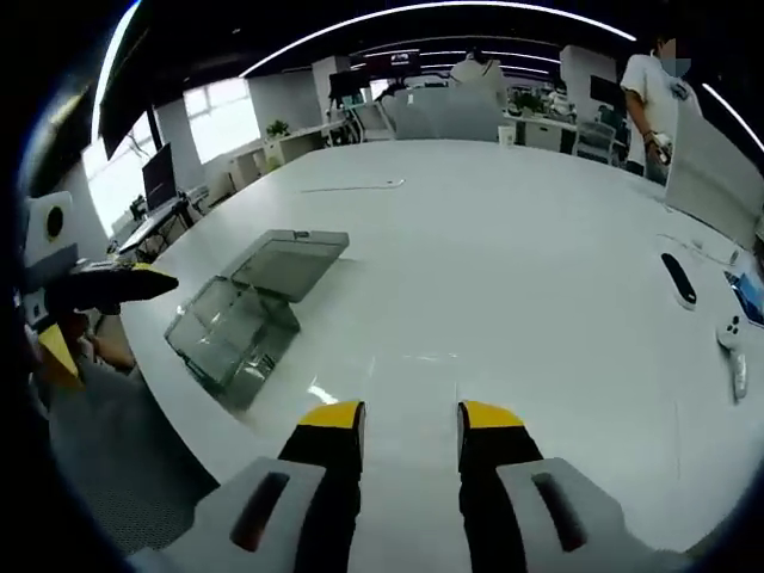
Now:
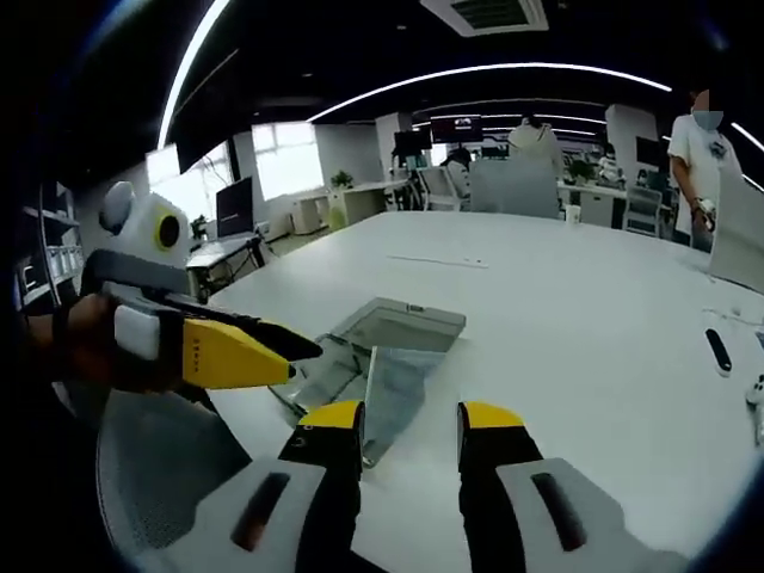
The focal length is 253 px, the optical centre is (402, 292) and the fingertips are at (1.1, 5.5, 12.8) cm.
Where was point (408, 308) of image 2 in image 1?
[296, 235]
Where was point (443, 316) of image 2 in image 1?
[326, 238]
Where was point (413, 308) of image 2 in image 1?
[300, 235]
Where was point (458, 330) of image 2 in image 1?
[339, 249]
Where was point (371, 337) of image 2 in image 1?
[261, 271]
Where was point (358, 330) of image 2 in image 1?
[247, 266]
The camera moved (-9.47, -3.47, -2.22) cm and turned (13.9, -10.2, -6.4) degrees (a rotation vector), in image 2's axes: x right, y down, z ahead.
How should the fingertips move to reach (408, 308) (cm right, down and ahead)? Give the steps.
In image 1: (296, 235)
Lens distortion: too large to triangulate
Depth by eye ≈ 39.6 cm
Right of the camera = (x - centre x) * depth / focal length = (408 - 402) * 39.6 / 253 = 0.9 cm
Down from the camera = (y - centre y) * depth / focal length = (308 - 292) * 39.6 / 253 = 2.5 cm
From the fingertips = (right, down, depth) - fingertips = (0.9, 2.5, 39.6) - (1.1, 5.5, 12.8) = (-0.2, -3.0, 26.8) cm
Between the fingers? no
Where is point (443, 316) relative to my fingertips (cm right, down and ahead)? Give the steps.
In image 1: (326, 238)
Lens distortion: small
Corrected for the turn = (326, 238) rotated by (-13.9, 10.2, 6.4) degrees = (377, 296)
Disparity in x = 377 - 443 = -66 px
Pixels from centre = 377 - 402 = -25 px
Depth = (focal length * move right - pixels from centre * move ahead) / disparity = (253 * (-9.47) - (-25) * (-2.22)) / (-66) = (-2395.91 - 55.5) / (-66) = -2451.41 / (-66) = 37.1 cm
Right of the camera ≈ 6.1 cm
Down from the camera ≈ 3.7 cm
From the fingertips = (right, down, depth) - fingertips = (6.1, 3.7, 37.1) - (1.1, 5.5, 12.8) = (5.0, -1.8, 24.3) cm
Between the fingers? no
